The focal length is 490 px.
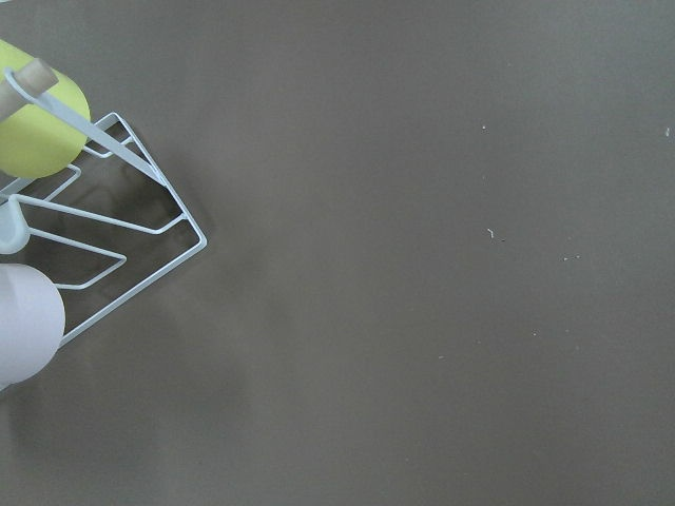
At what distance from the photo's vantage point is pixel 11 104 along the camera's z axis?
225 millimetres

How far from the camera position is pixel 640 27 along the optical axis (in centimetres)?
40.1

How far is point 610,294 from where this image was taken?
377mm

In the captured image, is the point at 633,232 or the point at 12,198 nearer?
the point at 12,198

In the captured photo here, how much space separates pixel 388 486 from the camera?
1.198 feet

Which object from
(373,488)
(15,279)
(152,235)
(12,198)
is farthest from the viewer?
(152,235)

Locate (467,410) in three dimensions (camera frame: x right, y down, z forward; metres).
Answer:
(0.098, 0.117, 0.370)

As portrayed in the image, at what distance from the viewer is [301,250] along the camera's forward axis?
387 mm

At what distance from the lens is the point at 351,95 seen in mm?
400

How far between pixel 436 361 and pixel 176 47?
0.331 meters

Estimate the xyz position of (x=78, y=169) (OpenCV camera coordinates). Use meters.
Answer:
(-0.200, -0.067, 0.378)

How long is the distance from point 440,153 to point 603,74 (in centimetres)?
14.9

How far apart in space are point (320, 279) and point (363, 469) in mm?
146

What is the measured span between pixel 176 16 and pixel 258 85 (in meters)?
0.094

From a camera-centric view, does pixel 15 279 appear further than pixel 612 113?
No

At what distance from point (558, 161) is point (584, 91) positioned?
0.064 m

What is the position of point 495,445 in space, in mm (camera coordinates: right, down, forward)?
(118, 142, 367)

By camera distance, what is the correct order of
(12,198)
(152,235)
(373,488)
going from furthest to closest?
(152,235) > (373,488) > (12,198)

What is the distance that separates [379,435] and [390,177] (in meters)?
0.200

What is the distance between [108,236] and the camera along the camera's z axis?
0.391 metres

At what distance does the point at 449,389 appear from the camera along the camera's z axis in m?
0.372

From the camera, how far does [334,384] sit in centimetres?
37.5

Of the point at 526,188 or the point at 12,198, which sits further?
the point at 526,188
